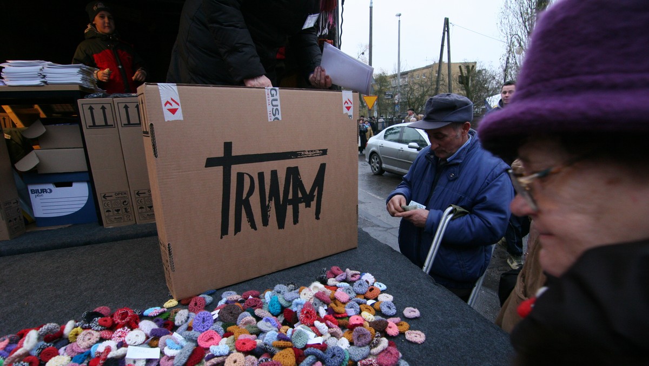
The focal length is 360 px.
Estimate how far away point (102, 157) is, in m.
1.78
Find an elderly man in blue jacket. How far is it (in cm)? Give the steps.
Location: (458, 188)
Edges: (450, 95), (460, 298)
Span in the image = sqrt((460 - 450)^2 + (298 - 95)^2) = 203 px
True span: about 83.8 cm
Depth = focal length * true span / span in the image = 360 * 83.8 / 203 = 148.6 cm
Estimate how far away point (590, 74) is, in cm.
49.2
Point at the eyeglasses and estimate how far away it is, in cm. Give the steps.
Location: (528, 180)
Edges: (516, 191), (588, 154)
Span in the image = sqrt((588 - 516)^2 + (191 - 154)^2) = 81 px
True span: about 13.5 cm
Depth = focal length * true span / span in the image = 360 * 13.5 / 81 = 60.0 cm
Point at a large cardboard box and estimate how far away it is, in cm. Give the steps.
Location: (249, 179)
Edges: (153, 197), (356, 159)
Span in the image = sqrt((356 - 153)^2 + (197 - 159)^2) = 207 px
True span: about 69.4 cm
Depth = focal length * true span / span in the image = 360 * 69.4 / 207 = 120.7 cm
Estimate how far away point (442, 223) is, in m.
1.37
